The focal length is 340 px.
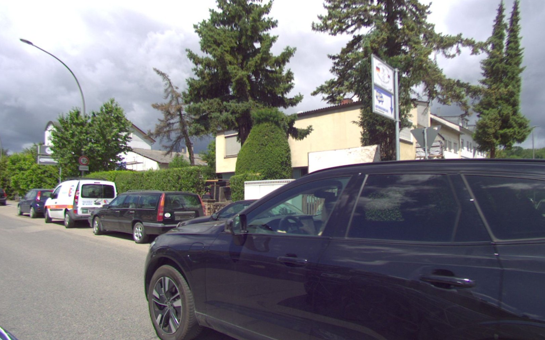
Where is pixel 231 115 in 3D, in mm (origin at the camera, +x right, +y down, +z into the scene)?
(-1725, -2244, 14439)

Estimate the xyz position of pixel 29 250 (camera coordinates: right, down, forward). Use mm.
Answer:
(-5765, 1853, 8068)

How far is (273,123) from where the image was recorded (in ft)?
40.9

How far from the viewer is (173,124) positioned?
57.2 ft

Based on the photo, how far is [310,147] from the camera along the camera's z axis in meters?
21.4

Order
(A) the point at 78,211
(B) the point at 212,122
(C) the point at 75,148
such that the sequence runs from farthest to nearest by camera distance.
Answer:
(C) the point at 75,148 > (B) the point at 212,122 > (A) the point at 78,211

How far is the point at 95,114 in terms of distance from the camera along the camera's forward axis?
79.0ft

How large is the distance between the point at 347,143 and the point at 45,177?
32389 millimetres

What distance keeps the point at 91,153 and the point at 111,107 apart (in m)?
3.59

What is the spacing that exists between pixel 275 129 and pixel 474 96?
807 centimetres

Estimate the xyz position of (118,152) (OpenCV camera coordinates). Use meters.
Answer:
(-11.38, -1.26, 25.20)

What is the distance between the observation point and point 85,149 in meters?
21.7

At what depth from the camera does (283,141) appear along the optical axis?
12306 millimetres

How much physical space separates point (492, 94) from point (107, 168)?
22.9m

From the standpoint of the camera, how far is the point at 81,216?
12.6 m

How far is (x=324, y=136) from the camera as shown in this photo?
20824 millimetres

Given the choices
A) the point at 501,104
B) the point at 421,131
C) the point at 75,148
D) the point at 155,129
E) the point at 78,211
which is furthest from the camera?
the point at 75,148

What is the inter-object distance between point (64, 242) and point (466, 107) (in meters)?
13.6

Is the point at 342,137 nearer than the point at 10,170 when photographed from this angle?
Yes

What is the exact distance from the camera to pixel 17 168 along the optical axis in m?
33.8

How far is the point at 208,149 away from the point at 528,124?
79.7 feet

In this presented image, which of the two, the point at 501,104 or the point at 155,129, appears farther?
the point at 501,104

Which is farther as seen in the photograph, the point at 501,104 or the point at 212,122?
the point at 501,104
